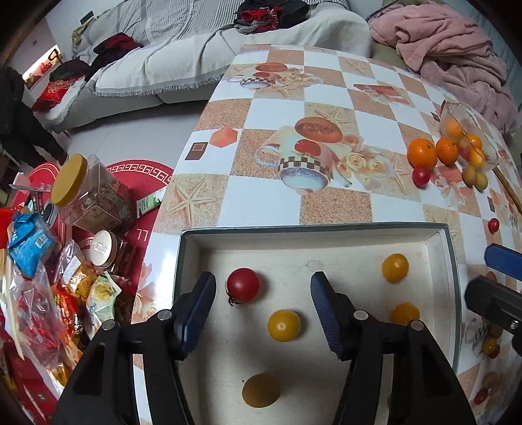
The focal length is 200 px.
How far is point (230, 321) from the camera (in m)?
0.131
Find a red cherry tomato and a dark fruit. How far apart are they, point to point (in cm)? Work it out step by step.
Red cherry tomato: pixel (243, 283), depth ~ 12.2 cm
Dark fruit: pixel (421, 174), depth ~ 15.6 cm
Difference in the image plane ~ 19.7 cm
Depth difference = 15.6 - 12.2 = 3.4 cm
Distance = sqrt(difference in the image plane**2 + depth difference**2) = sqrt(19.7**2 + 3.4**2) = 20.0 cm
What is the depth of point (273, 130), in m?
0.201
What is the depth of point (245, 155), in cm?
18.9
